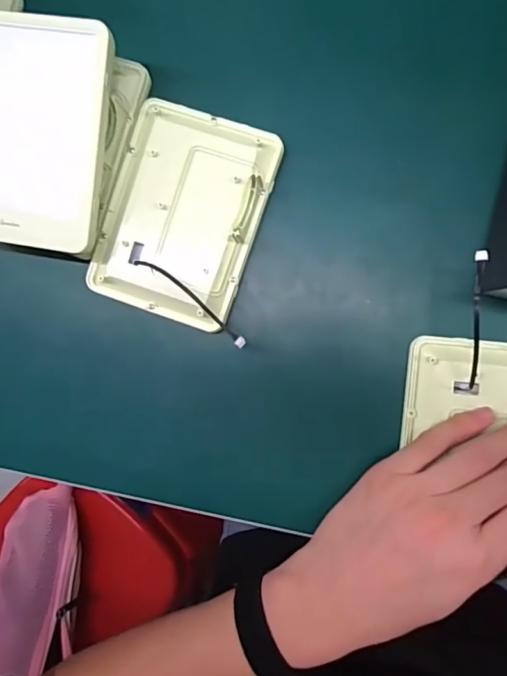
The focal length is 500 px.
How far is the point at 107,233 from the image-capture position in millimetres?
335

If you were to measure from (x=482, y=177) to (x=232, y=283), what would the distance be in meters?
0.176

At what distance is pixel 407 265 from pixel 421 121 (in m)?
0.098

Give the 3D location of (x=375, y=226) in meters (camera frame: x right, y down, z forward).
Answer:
(0.080, -0.073, 0.326)

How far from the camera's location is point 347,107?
334 millimetres

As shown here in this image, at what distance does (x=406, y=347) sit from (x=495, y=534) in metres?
0.118

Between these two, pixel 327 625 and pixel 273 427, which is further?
pixel 273 427

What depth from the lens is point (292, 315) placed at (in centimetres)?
33.4

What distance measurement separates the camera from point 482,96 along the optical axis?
33.0 centimetres

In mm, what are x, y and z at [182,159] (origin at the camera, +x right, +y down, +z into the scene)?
(-46, -115, 322)

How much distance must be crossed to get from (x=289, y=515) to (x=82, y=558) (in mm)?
419

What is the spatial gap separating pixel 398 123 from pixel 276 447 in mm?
230

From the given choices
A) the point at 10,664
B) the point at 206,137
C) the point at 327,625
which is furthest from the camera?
the point at 10,664

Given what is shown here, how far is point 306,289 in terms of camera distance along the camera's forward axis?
1.091ft

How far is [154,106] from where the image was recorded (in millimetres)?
331

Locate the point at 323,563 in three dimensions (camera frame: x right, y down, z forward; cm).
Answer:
(4.2, 13.6, 30.0)

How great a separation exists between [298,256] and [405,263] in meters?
0.069

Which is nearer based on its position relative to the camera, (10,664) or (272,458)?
(272,458)

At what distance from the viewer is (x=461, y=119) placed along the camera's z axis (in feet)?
1.080

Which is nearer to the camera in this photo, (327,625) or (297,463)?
(327,625)

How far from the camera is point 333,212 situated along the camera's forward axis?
32.9cm

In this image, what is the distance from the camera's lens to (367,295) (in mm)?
327

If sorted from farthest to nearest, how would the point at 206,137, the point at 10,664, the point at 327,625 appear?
the point at 10,664
the point at 206,137
the point at 327,625
